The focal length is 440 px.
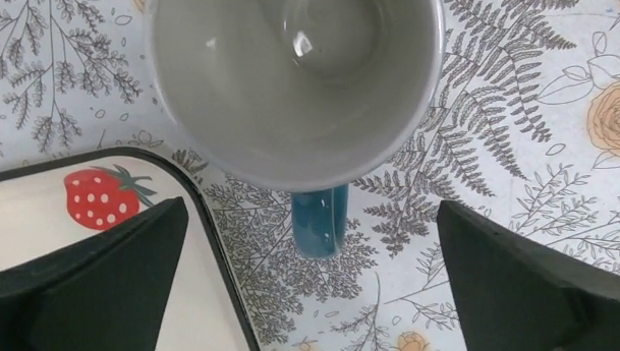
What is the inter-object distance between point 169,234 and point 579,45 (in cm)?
19.3

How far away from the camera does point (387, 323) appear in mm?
268

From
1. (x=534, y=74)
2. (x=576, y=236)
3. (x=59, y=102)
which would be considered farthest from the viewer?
(x=59, y=102)

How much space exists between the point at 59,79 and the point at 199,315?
0.548ft

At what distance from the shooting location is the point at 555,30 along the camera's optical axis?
0.194 m

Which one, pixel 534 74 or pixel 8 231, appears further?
pixel 8 231

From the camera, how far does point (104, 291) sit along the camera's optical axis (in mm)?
95

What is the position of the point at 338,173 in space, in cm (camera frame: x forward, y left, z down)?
(12.1, -0.8, -0.1)

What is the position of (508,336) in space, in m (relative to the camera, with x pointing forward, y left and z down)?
(0.097, -0.044, 0.035)

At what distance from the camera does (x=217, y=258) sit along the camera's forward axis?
0.256 meters

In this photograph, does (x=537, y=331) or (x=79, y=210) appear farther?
(x=79, y=210)

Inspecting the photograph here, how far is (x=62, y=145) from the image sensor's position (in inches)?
10.41

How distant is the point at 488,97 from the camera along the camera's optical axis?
21.0 cm

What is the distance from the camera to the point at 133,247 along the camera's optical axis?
0.108 m

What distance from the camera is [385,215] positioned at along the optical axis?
0.796 feet

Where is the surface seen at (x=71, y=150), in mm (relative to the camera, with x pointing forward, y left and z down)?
(264, 144, -16)

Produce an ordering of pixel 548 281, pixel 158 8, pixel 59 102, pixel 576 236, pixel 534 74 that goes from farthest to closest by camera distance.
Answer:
pixel 59 102 → pixel 576 236 → pixel 534 74 → pixel 158 8 → pixel 548 281

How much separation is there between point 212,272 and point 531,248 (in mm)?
210

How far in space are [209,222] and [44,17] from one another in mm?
144

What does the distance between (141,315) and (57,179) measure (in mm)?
186

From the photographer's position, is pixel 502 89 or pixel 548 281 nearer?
pixel 548 281

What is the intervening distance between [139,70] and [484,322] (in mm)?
209

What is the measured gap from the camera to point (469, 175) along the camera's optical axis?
226 mm
